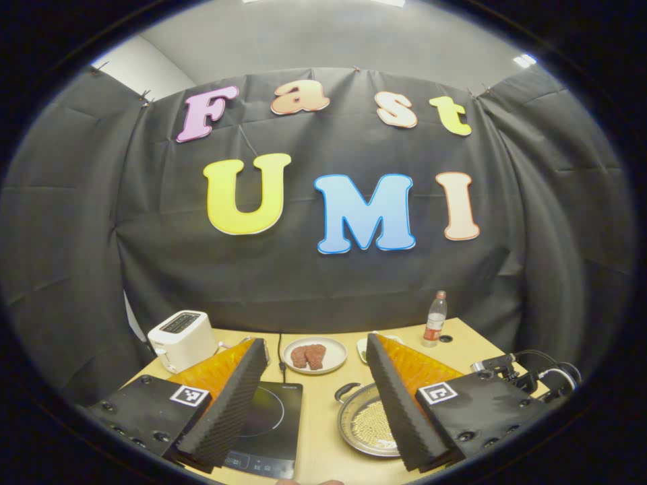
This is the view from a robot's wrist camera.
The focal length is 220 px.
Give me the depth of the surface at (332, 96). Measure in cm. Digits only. 76.1
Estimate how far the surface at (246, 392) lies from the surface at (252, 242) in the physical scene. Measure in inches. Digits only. 27.7
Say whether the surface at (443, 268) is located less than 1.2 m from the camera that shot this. Yes
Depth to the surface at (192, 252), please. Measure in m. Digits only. 0.736
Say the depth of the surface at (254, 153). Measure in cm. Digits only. 74.9
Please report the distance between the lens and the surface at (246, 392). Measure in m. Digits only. 0.086
